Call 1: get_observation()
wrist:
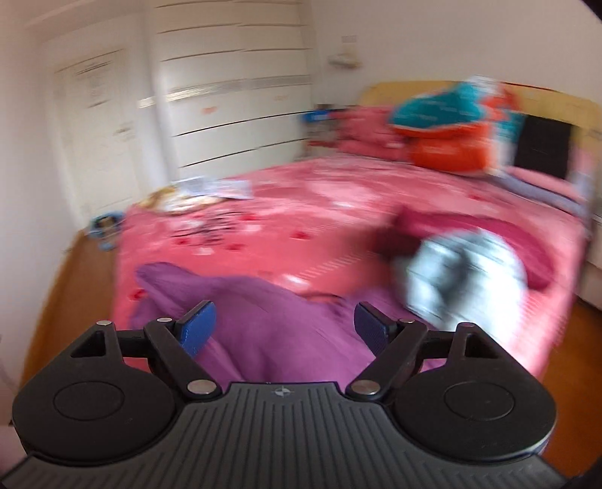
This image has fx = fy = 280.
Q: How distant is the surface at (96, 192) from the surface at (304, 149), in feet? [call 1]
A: 7.3
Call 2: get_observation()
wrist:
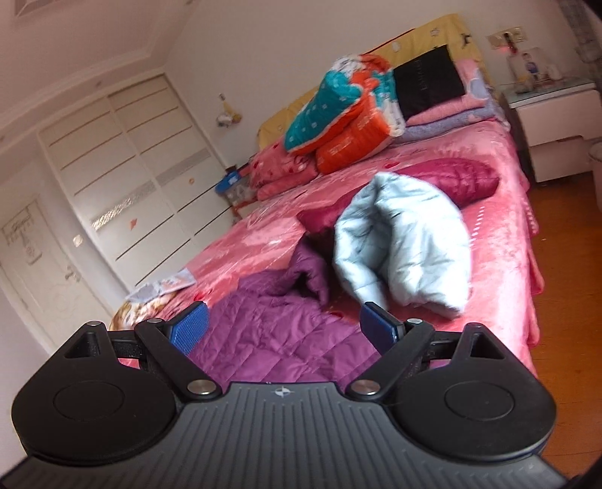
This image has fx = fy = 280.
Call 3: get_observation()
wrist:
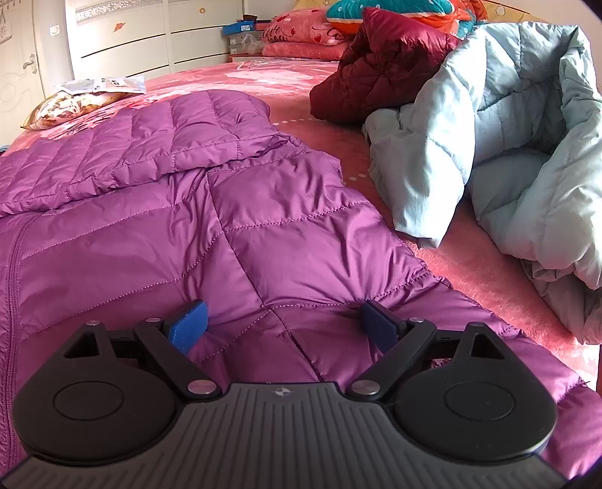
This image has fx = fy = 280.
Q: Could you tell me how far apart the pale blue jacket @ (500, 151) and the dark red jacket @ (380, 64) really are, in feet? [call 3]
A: 0.5
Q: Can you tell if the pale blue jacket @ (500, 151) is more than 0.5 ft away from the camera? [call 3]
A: yep
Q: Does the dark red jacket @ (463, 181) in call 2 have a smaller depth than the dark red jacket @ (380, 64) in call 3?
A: nope
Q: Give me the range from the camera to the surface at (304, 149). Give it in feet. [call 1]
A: 9.0
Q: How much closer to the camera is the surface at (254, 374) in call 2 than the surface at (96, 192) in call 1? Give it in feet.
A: 6.5
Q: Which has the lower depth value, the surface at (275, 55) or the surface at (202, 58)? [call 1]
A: surface at (202, 58)
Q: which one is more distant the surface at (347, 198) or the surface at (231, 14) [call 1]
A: surface at (231, 14)
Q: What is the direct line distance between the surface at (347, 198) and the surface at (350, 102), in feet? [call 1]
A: 5.6
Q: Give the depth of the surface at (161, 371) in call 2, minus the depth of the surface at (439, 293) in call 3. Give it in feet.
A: -0.3
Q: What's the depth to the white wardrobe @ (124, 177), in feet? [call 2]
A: 7.6
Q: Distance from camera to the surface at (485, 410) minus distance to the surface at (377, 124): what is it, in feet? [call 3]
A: -0.8
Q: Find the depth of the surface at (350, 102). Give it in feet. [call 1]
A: 7.6
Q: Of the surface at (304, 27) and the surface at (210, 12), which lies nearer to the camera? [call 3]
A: surface at (304, 27)
